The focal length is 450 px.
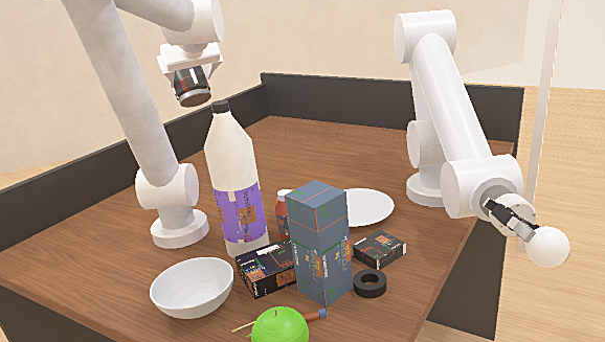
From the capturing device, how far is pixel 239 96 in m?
1.625

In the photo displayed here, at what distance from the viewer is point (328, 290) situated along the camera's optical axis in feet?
2.436

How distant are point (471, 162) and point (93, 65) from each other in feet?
2.169

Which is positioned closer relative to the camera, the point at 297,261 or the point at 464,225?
the point at 297,261

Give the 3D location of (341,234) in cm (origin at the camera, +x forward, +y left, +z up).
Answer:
(73.0, -6.5, -10.5)

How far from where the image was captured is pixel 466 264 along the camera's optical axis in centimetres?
155.9

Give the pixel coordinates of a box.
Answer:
(379, 250)

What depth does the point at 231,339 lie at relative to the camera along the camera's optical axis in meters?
0.715

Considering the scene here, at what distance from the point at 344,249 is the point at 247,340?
212 mm

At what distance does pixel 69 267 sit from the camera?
0.964 meters

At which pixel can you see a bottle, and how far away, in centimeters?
(234, 182), 84.2 centimeters

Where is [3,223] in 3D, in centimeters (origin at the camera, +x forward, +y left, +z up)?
(105.0, 65.4, -11.8)

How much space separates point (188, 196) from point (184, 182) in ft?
0.109

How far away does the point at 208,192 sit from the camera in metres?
1.213

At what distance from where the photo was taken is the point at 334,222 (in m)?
0.710

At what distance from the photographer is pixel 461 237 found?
0.890m

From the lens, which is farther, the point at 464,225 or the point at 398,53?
the point at 398,53

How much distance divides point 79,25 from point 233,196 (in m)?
0.361
